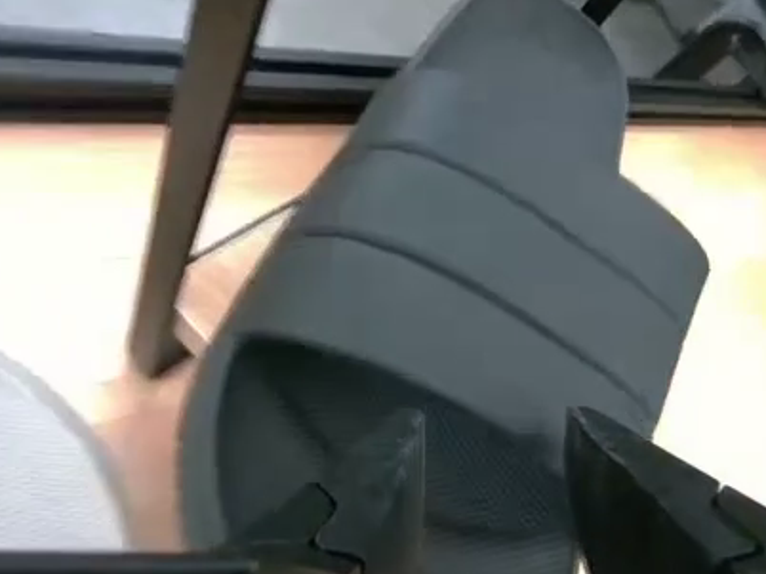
Question: Check whether the end effector's approach axis comes within 2 inches of the black slide. Return a boolean.
Answer: True

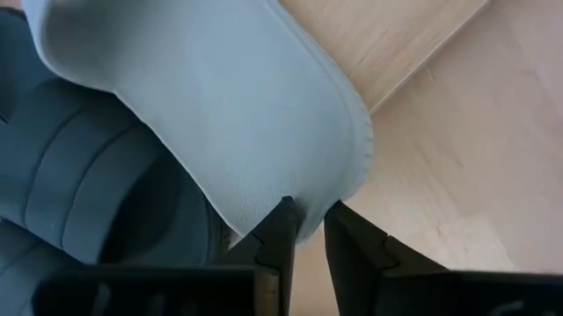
Question: Check whether the end effector's approach axis comes within 1 inch of the light grey rubber slide at [214, 66]. Return a boolean.
Answer: False

